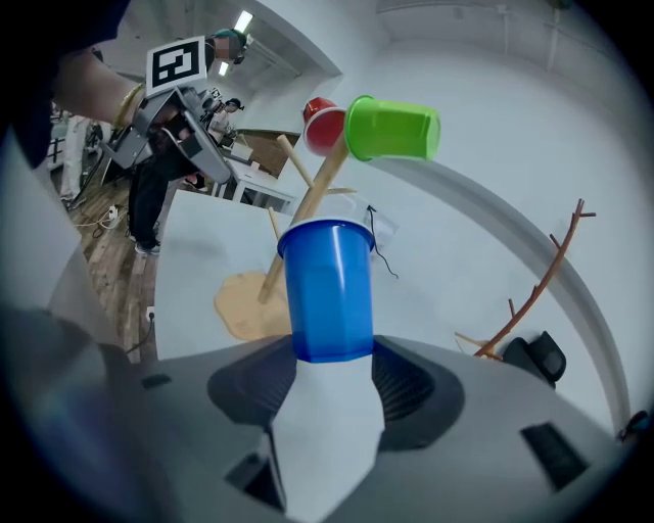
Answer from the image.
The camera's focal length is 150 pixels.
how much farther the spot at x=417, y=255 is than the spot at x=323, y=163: 76 cm.
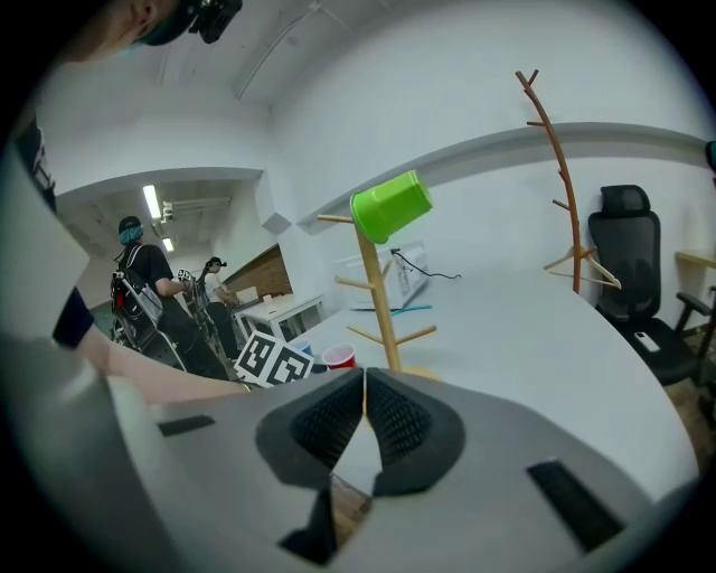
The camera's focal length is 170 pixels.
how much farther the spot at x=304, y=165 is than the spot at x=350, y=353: 95 cm.
